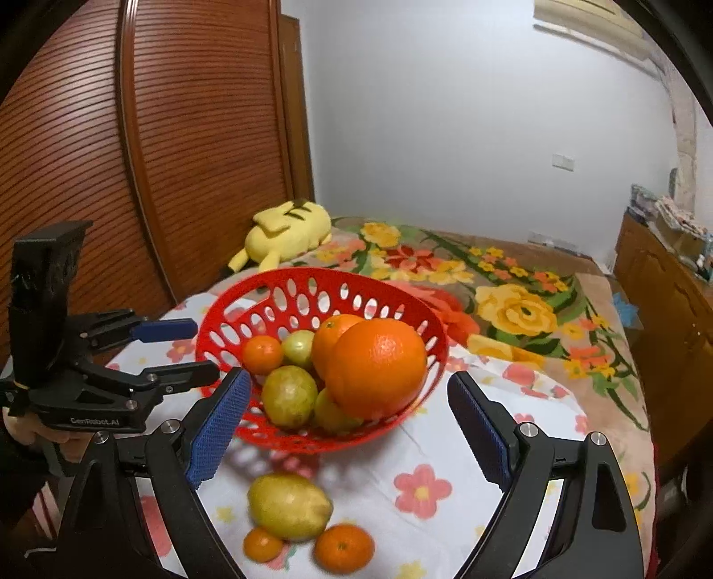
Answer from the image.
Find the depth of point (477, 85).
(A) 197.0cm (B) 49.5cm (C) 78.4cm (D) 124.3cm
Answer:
(D) 124.3cm
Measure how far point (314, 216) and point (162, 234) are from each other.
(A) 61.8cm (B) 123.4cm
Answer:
(A) 61.8cm
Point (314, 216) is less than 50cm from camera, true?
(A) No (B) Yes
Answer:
(A) No
